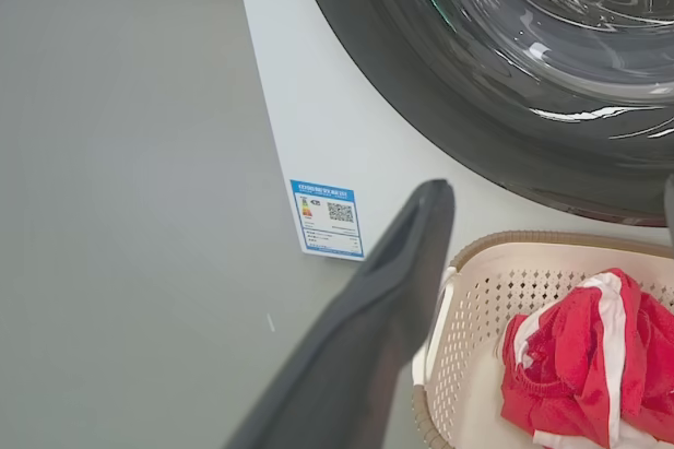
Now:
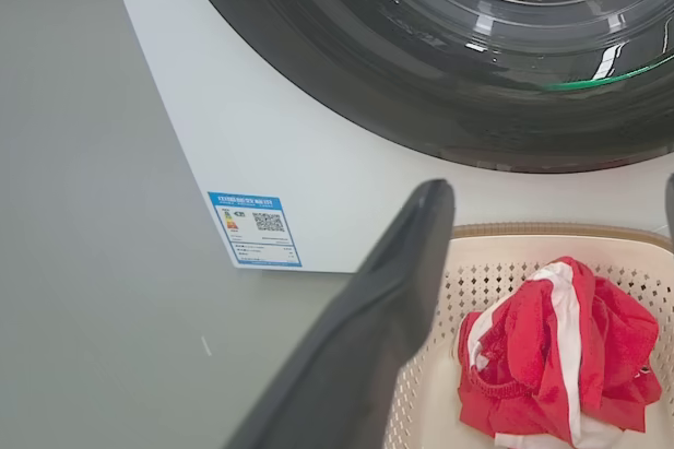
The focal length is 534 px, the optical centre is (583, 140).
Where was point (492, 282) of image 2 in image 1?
[539, 288]
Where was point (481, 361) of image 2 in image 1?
[527, 360]
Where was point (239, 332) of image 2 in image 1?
[302, 313]
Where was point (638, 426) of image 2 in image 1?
[672, 439]
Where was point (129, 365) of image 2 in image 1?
[201, 333]
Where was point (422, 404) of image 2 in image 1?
[465, 397]
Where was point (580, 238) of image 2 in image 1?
[628, 254]
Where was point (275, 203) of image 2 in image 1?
[349, 195]
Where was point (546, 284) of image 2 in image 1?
[595, 292]
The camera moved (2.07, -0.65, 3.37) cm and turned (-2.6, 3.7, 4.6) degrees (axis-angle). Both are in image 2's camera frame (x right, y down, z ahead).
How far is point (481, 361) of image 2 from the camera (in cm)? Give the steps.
Match in image 1: (527, 360)
Lens distortion: small
Without the rotation = (527, 360) rotated by (2.6, -3.7, -4.6) degrees = (510, 339)
Disparity in x = 510 − 481 = 29 px
Pixels from centre = 510 − 583 = -73 px
Depth = (focal length × move right − pixels from centre × move ahead) / disparity = (534 × 2.07 − (-73) × 3.37) / 29 = (1105.38 − (-246.01)) / 29 = 1351.39 / 29 = 46.6 cm
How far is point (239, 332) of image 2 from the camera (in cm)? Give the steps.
Match in image 1: (302, 313)
Lens distortion: too large to triangulate
Estimated depth ≈ 54.6 cm
